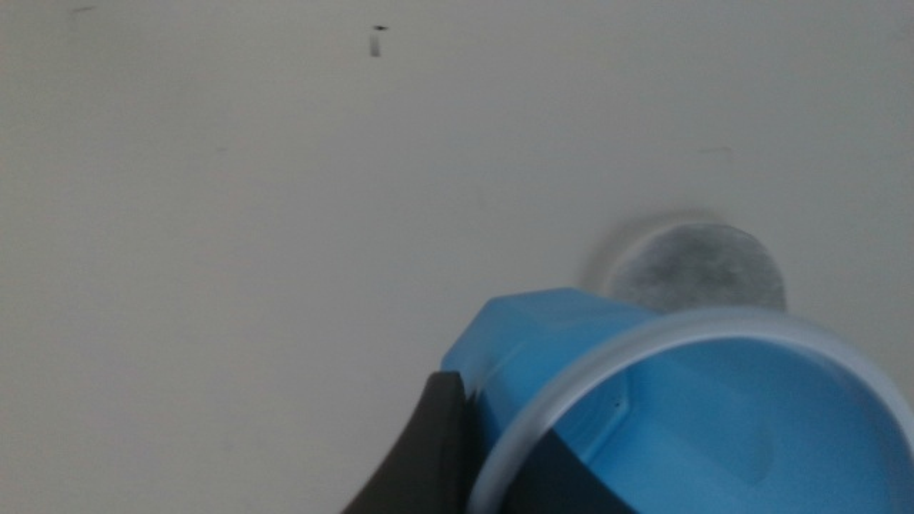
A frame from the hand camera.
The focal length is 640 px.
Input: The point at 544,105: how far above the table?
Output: 0.0 cm.
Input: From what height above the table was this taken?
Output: 26.9 cm.
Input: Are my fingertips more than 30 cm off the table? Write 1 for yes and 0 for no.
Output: 0.
